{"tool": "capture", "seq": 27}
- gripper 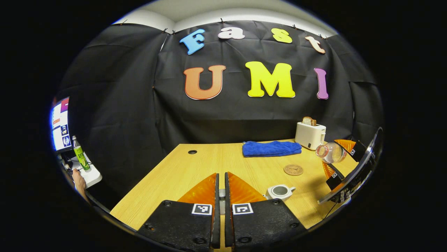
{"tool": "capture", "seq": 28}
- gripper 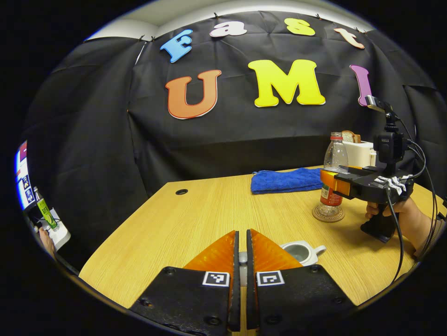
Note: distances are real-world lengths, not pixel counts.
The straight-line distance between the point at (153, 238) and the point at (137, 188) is 55.7 cm.
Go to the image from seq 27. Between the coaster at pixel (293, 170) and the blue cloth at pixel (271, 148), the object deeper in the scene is the blue cloth.
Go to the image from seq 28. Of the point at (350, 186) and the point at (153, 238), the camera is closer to the point at (350, 186).
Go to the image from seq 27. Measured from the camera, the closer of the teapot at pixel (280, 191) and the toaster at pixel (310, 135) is the teapot.
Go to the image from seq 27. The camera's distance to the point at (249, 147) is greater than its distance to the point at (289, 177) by 26.6 cm.
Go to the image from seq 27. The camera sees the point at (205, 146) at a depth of 71.3 cm.
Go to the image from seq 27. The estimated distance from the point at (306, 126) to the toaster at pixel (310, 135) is 7.1 cm.
